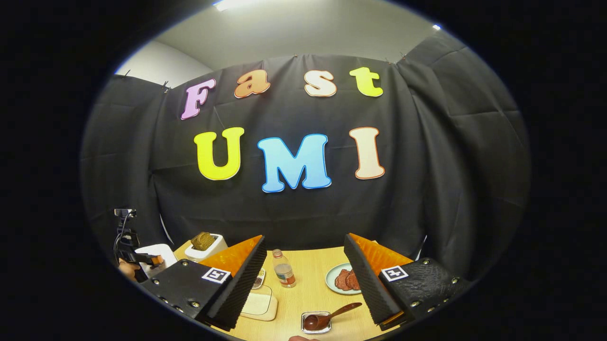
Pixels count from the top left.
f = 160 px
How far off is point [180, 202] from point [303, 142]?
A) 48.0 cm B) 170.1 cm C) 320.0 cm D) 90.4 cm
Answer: D
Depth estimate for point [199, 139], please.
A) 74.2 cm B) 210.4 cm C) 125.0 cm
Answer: A
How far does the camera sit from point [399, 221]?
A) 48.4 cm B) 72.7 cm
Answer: B
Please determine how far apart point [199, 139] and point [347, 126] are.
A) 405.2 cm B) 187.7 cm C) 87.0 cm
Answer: C
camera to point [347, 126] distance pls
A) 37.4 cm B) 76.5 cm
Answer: B
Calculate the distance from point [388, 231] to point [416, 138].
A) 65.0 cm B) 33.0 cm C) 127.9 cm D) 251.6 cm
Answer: A
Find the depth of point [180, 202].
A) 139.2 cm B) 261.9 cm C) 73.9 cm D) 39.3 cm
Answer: C
